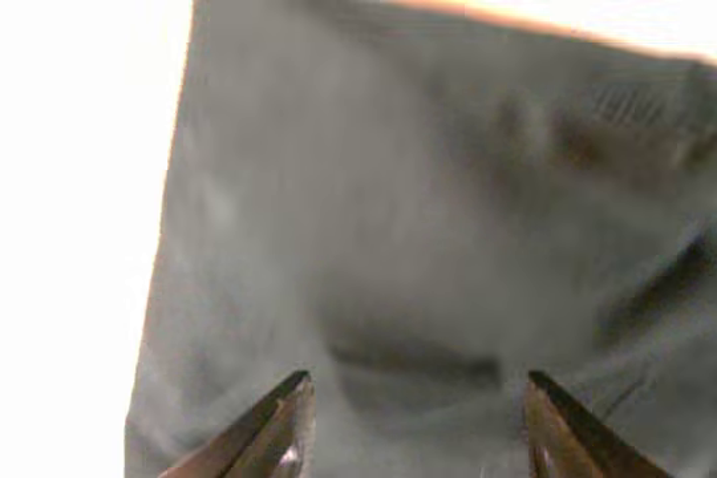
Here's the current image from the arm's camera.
**The dark fabric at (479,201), left or right of the fingertips, and how much (cm)?**
right: 2.0 centimetres

**Looking at this photo, what's the depth of the dark fabric (cm)?**
15.0 centimetres

